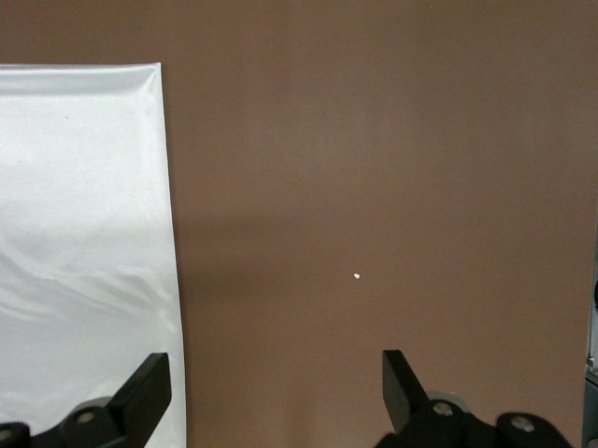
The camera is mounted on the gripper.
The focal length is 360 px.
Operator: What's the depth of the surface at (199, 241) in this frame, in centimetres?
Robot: 59.4
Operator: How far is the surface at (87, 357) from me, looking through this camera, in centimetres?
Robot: 60.5
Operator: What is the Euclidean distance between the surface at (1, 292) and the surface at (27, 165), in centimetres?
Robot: 21.2
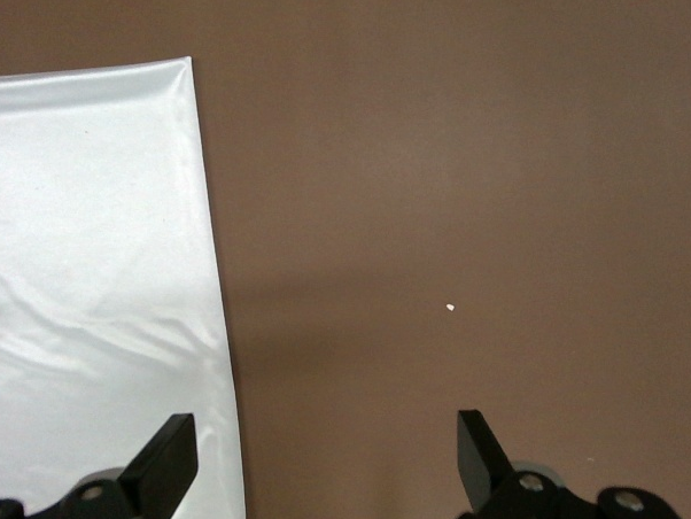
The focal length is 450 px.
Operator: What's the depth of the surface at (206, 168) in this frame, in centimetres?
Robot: 58.0
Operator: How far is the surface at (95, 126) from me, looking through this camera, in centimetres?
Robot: 57.8
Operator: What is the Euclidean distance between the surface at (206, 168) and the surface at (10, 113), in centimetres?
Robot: 26.0
